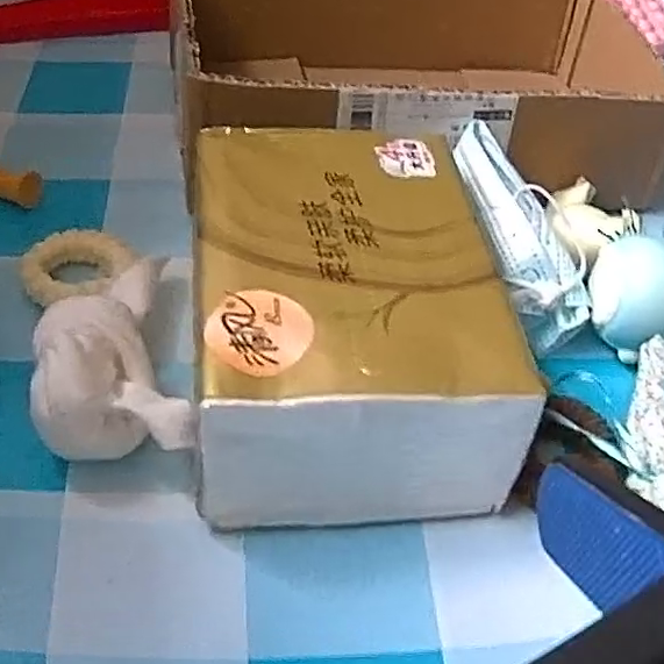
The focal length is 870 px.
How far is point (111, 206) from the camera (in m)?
0.366
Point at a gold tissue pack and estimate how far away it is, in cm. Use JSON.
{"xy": [368, 380], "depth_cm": 21.9}
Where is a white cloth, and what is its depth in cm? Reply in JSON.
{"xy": [95, 401], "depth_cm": 24.6}
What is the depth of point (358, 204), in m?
0.275
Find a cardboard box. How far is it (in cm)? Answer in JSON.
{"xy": [277, 40], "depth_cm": 44.3}
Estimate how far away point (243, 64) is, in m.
0.445
